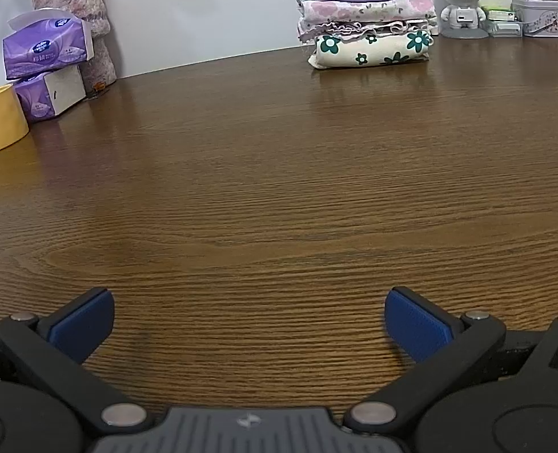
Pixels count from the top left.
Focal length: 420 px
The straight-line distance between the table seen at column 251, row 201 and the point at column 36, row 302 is 15cm.
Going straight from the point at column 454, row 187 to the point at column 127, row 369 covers 21cm.
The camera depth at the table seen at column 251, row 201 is 27cm.
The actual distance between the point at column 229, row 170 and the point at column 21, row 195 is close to 21cm.
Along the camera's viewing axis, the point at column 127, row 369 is 17cm out.
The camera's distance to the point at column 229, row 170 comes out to 32cm.
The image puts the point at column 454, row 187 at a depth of 24cm.
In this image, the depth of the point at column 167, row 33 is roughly 72cm.
